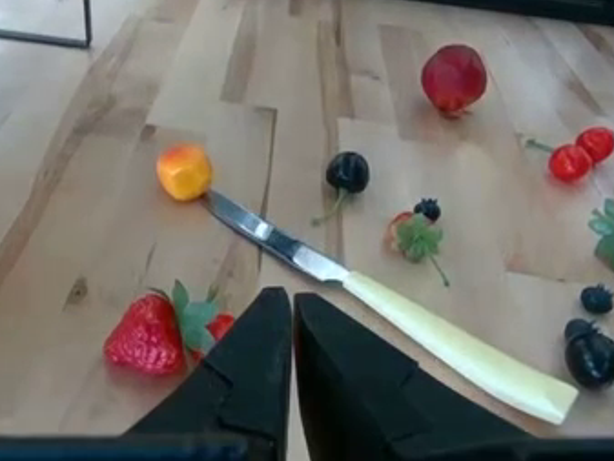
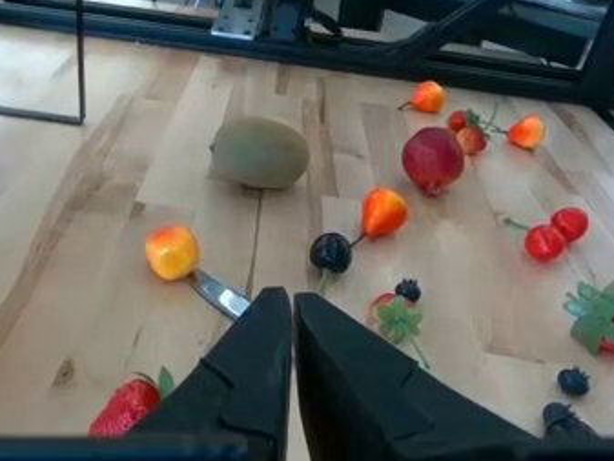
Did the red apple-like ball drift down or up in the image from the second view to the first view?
Up
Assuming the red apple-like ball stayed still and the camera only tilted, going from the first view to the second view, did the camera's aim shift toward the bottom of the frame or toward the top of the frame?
Toward the top of the frame
